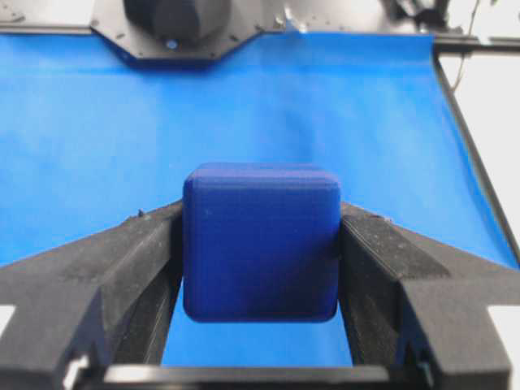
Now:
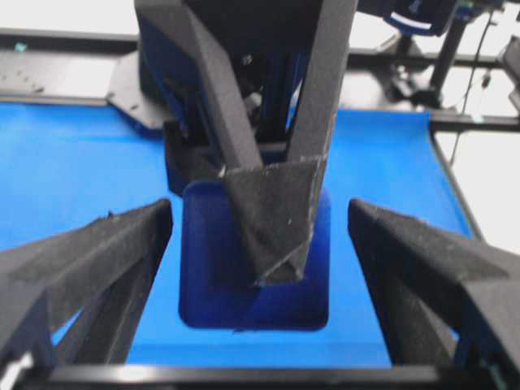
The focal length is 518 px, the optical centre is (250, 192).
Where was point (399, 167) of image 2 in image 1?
[400, 95]
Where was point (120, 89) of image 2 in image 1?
[104, 15]
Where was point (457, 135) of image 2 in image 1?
[462, 57]
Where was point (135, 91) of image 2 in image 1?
[120, 17]
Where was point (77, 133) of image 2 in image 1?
[62, 66]
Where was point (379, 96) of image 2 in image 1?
[381, 15]
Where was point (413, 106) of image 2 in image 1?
[417, 27]
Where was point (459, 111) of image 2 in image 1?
[465, 33]
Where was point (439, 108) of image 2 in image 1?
[444, 29]
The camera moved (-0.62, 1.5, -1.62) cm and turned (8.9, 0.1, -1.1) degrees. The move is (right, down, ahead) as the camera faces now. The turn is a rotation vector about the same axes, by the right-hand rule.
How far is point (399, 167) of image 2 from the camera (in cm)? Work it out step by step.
In image 1: (400, 95)
Lens distortion: small
Without the rotation = (400, 95) rotated by (-8.9, -0.1, 1.1) degrees = (398, 179)
Disparity in y = 179 - 167 = 12 px
Pixels from centre = 179 - 192 = -13 px
Depth = (focal length * move down - pixels from centre * move ahead) / disparity = (518 * 1.5 - (-13) * (-1.62)) / 12 = (777 - 21.06) / 12 = 755.94 / 12 = 63.0 cm
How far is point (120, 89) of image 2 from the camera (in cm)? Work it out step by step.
In image 1: (104, 15)
Lens distortion: small
Without the rotation = (104, 15) rotated by (-8.9, -0.1, 1.1) degrees = (111, 98)
Disparity in x = 111 - 120 = -9 px, too small to triangulate
Depth ≈ 64.3 cm
